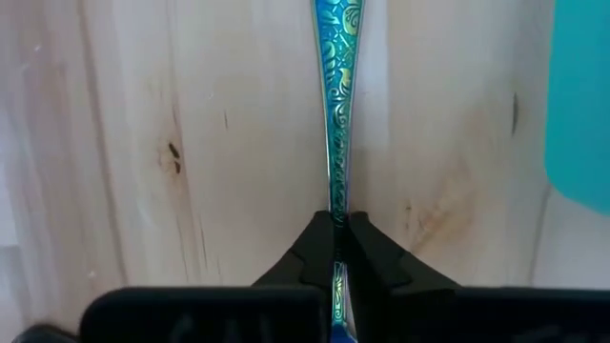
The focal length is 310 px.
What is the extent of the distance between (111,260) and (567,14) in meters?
0.17

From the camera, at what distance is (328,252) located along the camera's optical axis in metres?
0.07

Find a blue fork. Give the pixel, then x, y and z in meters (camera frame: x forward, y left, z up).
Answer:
[335, 113], at (0.096, -0.009, 0.018)

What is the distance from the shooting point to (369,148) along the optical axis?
0.338ft

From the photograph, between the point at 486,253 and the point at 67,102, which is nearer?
the point at 67,102

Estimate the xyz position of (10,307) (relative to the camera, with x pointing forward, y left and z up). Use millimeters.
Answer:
(106, 102, -46)

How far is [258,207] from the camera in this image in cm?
10.5

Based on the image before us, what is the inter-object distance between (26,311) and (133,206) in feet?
0.18

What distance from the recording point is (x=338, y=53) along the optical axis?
0.09 meters

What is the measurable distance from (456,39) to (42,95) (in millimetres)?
129

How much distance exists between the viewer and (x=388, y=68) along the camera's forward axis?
9.8 cm

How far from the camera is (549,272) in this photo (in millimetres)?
117

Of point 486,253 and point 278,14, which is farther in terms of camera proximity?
point 486,253

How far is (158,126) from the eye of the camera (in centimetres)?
9.7

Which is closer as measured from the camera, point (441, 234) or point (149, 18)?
point (149, 18)

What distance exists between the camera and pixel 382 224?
109 mm

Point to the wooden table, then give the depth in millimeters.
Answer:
[191,143], 99 millimeters

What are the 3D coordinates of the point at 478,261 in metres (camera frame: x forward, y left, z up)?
(0.114, -0.064, -0.033)

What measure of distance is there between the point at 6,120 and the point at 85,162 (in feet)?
0.08

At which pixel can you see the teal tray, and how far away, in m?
[581,95], 0.098 m
